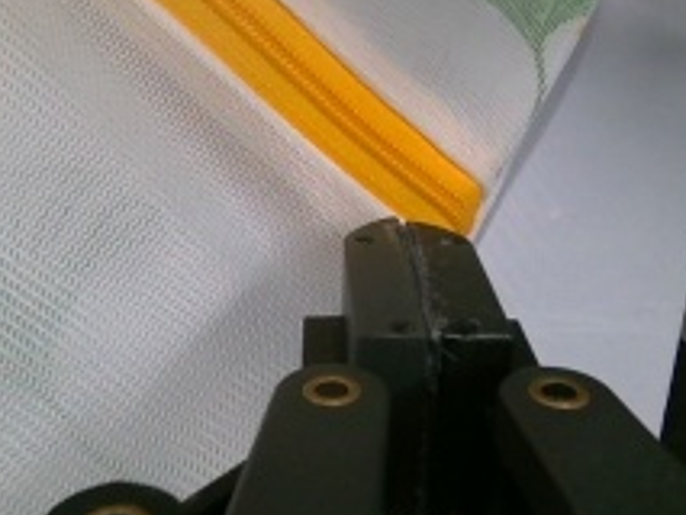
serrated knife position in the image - can't see any serrated knife
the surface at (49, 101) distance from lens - 11.3 cm
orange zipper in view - yes
